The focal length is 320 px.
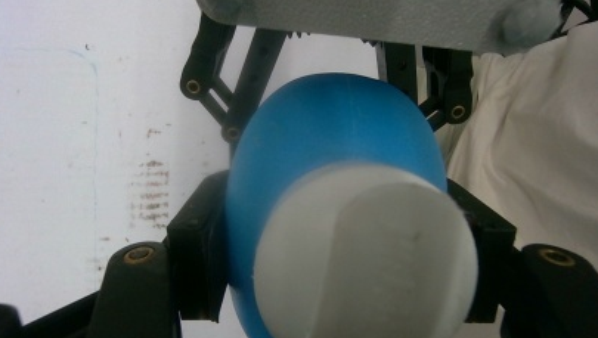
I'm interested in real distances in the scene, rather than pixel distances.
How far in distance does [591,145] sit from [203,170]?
1.359 ft

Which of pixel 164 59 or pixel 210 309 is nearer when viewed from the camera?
pixel 210 309

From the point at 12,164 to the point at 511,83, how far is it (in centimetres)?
61.4

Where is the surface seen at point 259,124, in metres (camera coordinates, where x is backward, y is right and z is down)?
(-0.081, -0.010, -0.011)

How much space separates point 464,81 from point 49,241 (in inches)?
15.91

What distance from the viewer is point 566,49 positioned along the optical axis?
1.300ft

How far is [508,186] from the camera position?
1.357 feet

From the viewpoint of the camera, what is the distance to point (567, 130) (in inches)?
14.18

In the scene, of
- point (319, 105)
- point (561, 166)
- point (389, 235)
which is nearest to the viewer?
point (389, 235)

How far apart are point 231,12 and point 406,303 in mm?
65

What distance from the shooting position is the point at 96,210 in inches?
13.19

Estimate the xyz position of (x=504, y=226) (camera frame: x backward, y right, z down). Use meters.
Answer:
(-0.074, 0.047, 0.013)

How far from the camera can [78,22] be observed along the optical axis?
336mm

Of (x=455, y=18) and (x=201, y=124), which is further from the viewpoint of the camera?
(x=201, y=124)

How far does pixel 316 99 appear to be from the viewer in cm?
7.7

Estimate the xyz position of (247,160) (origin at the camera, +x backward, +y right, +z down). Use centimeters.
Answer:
(-7.9, -1.3, -0.2)

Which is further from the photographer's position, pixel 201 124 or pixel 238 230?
pixel 201 124

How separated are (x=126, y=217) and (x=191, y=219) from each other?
31.0cm

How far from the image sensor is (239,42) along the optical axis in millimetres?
344

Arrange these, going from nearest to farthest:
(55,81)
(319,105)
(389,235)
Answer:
(389,235) < (319,105) < (55,81)

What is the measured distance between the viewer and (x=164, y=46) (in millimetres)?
341

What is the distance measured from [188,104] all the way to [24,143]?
0.178 m

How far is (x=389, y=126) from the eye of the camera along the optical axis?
76 mm
